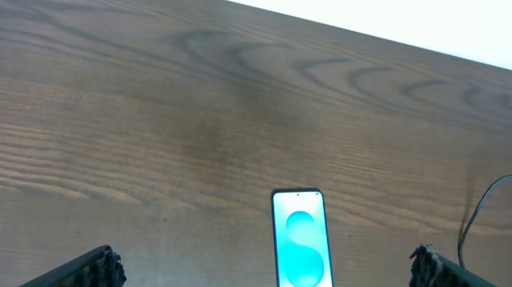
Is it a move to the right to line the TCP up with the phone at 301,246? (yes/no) yes
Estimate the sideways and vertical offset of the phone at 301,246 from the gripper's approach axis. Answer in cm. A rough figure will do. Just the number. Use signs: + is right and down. [4, 21]
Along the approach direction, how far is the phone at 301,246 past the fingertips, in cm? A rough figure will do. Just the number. 25
